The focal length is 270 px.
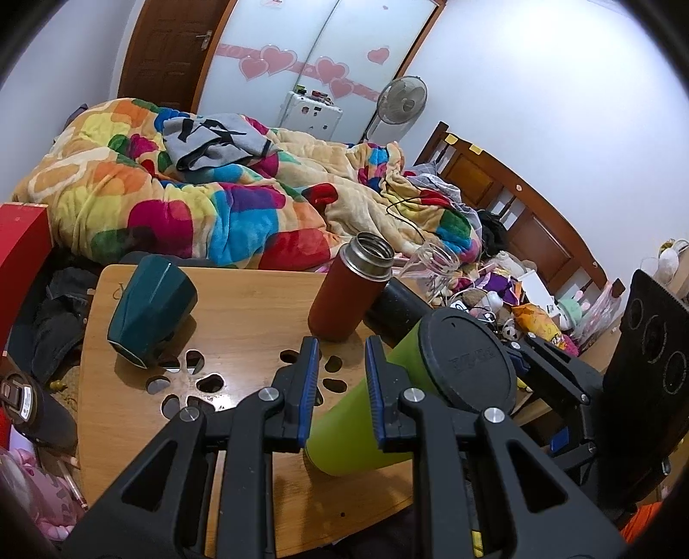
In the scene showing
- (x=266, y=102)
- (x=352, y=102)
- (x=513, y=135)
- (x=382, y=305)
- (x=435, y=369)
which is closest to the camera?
(x=435, y=369)

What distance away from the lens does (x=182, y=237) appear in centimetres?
41.5

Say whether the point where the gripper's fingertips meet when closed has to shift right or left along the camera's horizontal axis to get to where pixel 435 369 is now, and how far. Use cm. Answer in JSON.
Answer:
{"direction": "right", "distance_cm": 3.5}

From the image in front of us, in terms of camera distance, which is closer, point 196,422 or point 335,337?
point 196,422

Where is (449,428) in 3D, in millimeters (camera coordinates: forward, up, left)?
(62, -43, -30)

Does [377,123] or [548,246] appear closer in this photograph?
[548,246]

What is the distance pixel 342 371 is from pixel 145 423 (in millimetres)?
219

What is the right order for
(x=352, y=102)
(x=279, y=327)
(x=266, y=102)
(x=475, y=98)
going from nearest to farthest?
1. (x=279, y=327)
2. (x=475, y=98)
3. (x=266, y=102)
4. (x=352, y=102)

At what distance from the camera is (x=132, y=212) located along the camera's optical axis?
347 millimetres

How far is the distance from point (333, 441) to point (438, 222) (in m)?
0.840

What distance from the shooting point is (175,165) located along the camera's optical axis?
53.7 centimetres

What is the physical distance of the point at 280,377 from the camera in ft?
0.295

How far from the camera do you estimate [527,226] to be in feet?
3.589

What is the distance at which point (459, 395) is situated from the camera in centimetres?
8.6

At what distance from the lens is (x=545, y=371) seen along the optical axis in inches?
4.68

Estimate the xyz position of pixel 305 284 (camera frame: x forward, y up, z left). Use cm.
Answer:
(37.0, -0.9, 5.5)

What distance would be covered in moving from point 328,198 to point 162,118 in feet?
2.301

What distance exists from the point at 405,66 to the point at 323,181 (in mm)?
1943

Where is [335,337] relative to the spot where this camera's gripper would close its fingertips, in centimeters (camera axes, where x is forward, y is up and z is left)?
(17.9, -3.6, 1.1)

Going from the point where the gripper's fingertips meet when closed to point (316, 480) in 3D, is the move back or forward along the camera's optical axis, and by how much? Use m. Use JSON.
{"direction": "forward", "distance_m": 0.055}

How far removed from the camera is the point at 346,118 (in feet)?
6.587

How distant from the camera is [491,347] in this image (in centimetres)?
11.8

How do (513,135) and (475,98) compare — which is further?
(475,98)

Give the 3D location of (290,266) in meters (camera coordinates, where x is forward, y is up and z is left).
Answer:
(0.558, 0.025, 0.116)

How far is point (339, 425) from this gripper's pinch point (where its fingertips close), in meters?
0.057

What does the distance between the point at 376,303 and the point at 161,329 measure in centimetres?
25.6

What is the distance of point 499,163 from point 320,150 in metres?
0.984
